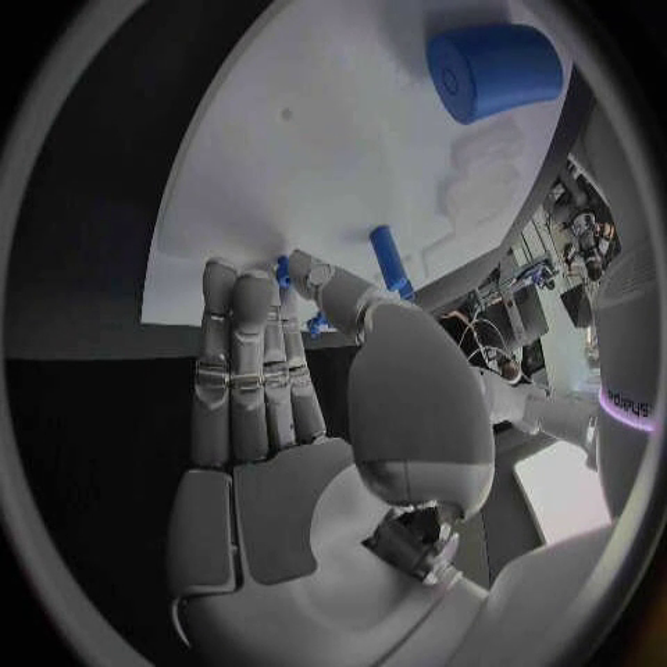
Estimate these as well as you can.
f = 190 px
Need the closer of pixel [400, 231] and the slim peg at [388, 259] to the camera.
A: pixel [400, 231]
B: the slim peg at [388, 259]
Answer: B
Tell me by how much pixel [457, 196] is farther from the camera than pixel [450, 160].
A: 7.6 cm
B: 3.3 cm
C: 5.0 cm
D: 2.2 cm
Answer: B
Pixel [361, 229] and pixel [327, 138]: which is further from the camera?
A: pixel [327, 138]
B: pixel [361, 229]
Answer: B
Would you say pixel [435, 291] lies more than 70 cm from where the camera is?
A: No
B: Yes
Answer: A
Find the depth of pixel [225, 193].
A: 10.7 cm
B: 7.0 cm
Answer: B
